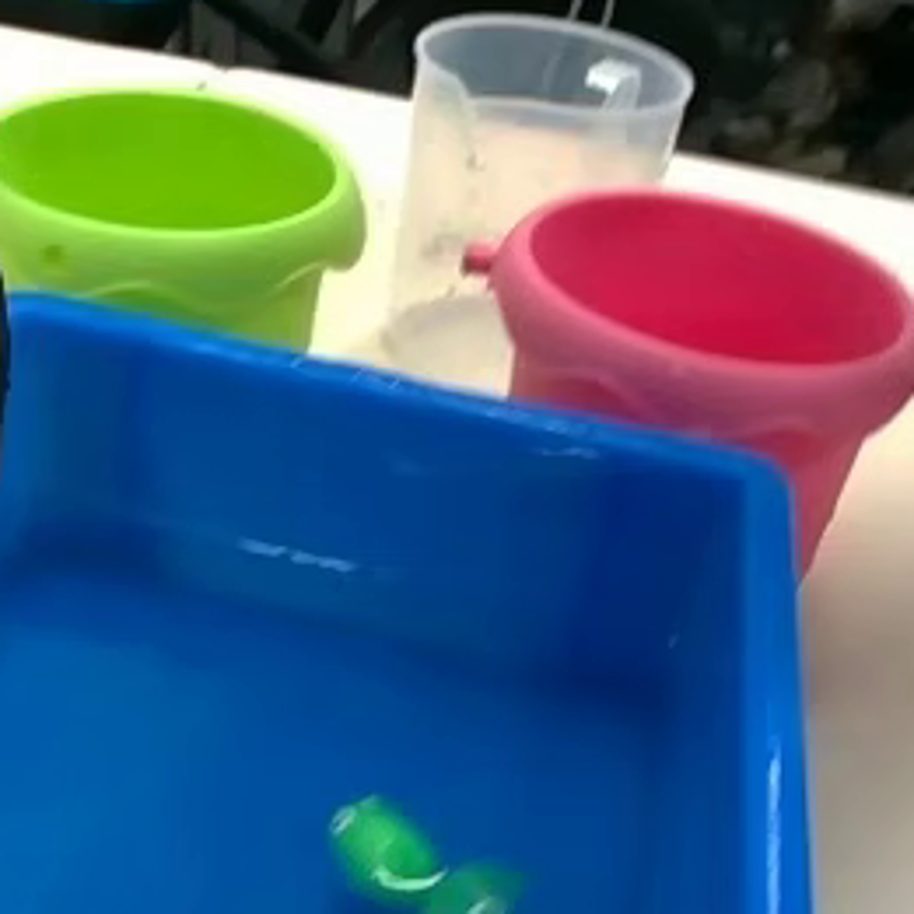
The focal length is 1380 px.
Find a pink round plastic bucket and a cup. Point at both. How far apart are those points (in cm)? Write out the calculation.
Pink round plastic bucket: at (628, 288), depth ≈ 39.6 cm
Cup: at (159, 183), depth ≈ 40.5 cm
Offset in the image plane ≈ 14.0 cm
Depth offset = 40.5 - 39.6 = 0.9 cm
Total distance = sqrt(offset in the image plane^2 + depth offset^2) = sqrt(14.0^2 + 0.9^2) = 14.0 cm
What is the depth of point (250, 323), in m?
0.352
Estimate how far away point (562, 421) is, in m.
0.305
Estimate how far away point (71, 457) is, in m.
0.330
